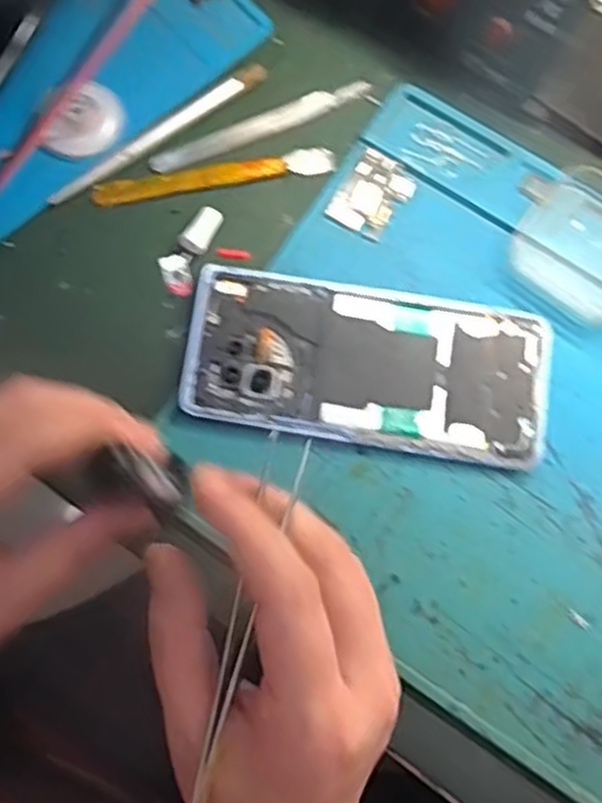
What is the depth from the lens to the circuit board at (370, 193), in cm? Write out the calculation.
Edge pixels: (397, 161), (349, 231)
Physical span across the line of sight ≈ 4.2 cm
Span in the image = √((397 − 349)² + (231 − 161)²) = 85 px
Focal length ≈ 770 px
Depth = focal length × physical span / span in the image = 770 × 4.2 / 85 = 38.0 cm
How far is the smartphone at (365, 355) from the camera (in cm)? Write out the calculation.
Edge pixels: (187, 336), (547, 397)
Physical span across the line of sight ≈ 17.0 cm
Span in the image = √((547 − 187)² + (397 − 336)²) = 365 px
Depth = focal length × physical span / span in the image = 770 × 17.0 / 365 = 35.9 cm
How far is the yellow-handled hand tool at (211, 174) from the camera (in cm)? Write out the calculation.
Edge pixels: (90, 195), (334, 158)
Physical span across the line of sight ≈ 12.5 cm
Span in the image = √((334 − 90)² + (195 − 158)²) = 247 px
Depth = focal length × physical span / span in the image = 770 × 12.5 / 247 = 39.0 cm
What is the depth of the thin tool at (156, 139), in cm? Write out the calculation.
Edge pixels: (48, 202), (264, 67)
Physical span across the line of sight ≈ 12.9 cm
Span in the image = √((264 − 48)² + (202 − 67)²) = 255 px
Depth = focal length × physical span / span in the image = 770 × 12.9 / 255 = 39.0 cm
